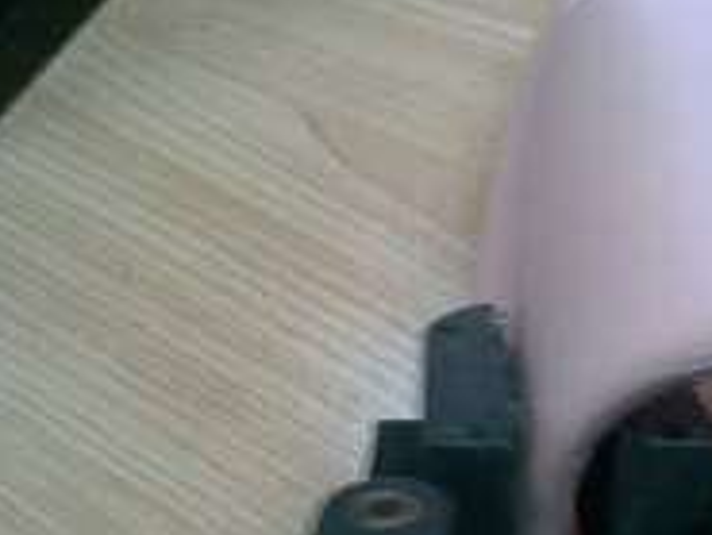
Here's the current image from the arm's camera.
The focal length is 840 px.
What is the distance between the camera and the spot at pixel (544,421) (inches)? 3.2 inches.
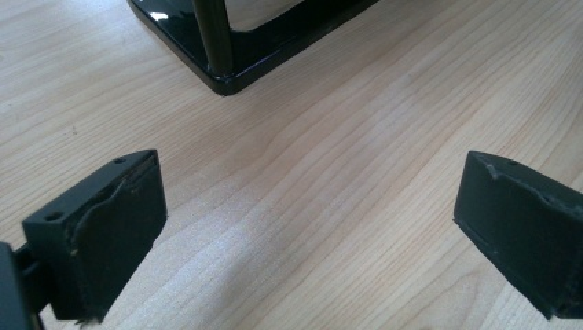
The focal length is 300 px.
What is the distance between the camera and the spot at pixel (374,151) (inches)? 7.1 inches.
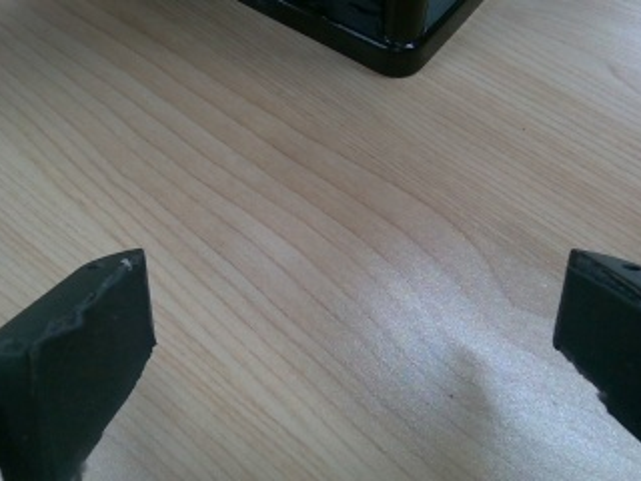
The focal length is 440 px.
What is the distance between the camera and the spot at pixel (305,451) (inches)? 4.8 inches.
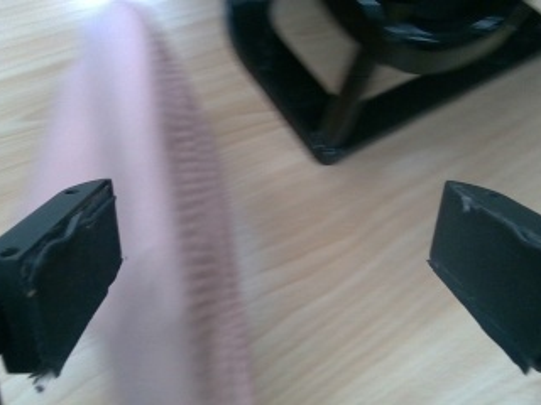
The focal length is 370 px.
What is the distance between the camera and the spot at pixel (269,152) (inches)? 9.9 inches.
